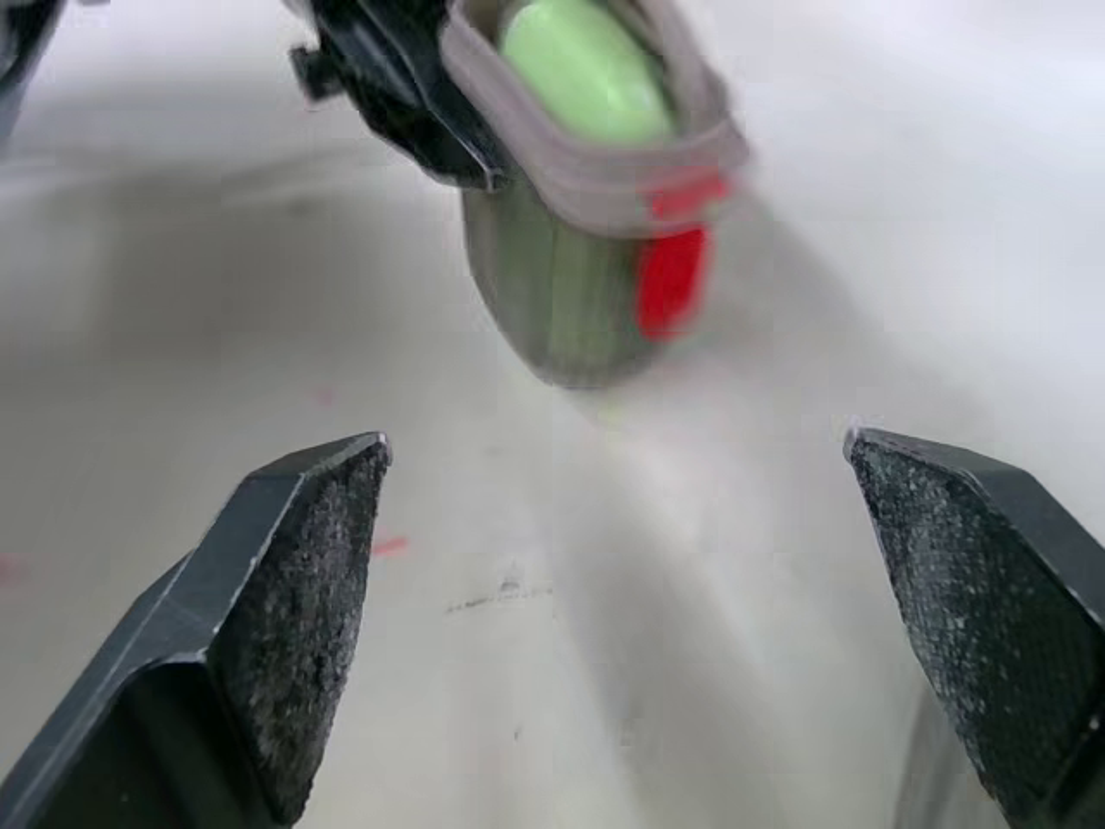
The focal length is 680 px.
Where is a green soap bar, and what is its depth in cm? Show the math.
Position in the image: (584, 68)
Edge pixels: (551, 115), (633, 38)
Size in the image = √((633 - 551)² + (115 - 38)²) = 112 px
True size ≈ 2.3 cm
Distance = focal length · true size / size in the image = 680 · 2.3 / 112 = 14.0 cm
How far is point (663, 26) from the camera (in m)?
0.132
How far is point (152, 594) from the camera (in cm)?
6.3
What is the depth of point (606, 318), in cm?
15.4
